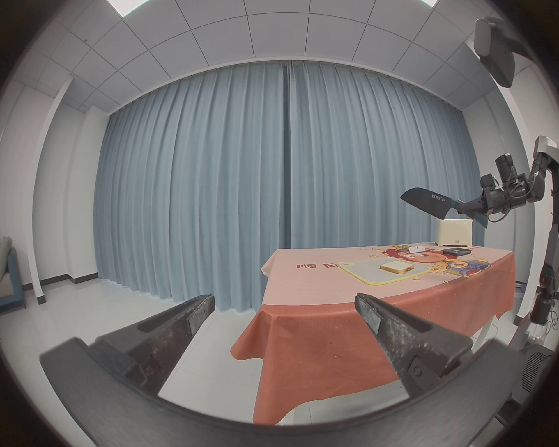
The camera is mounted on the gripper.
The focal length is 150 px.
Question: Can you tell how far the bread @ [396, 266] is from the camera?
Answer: Approximately 0.37 meters

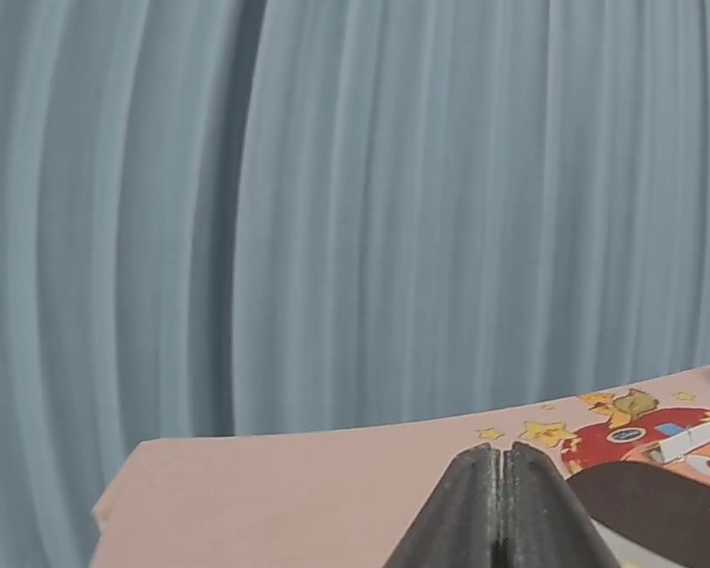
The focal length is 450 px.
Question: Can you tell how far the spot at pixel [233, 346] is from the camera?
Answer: Approximately 1.03 meters

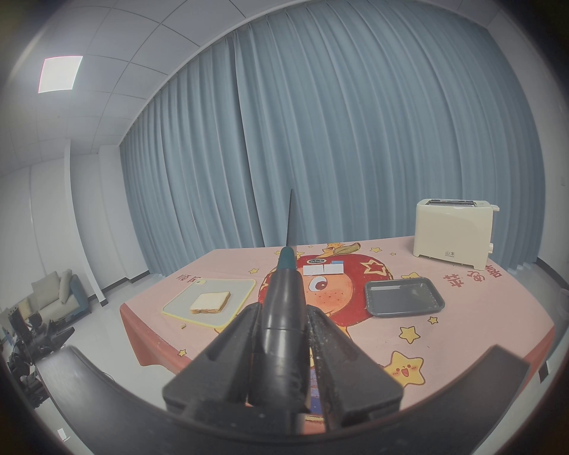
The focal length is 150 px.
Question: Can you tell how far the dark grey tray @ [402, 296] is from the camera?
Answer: Approximately 0.25 meters

